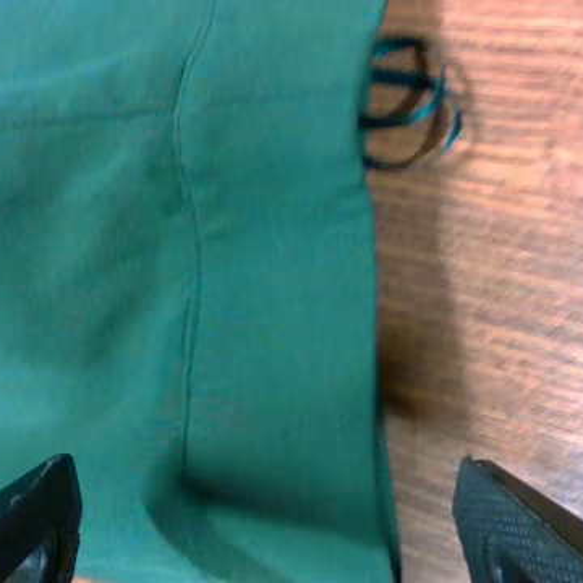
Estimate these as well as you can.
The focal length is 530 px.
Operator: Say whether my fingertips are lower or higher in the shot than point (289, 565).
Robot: Higher
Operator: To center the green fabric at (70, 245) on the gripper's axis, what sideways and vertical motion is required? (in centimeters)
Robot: 5.6 centimeters to the left / 2.4 centimeters up
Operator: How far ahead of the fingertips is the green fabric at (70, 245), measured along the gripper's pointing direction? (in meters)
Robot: Around 0.061 meters
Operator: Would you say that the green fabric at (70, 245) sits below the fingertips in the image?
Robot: No
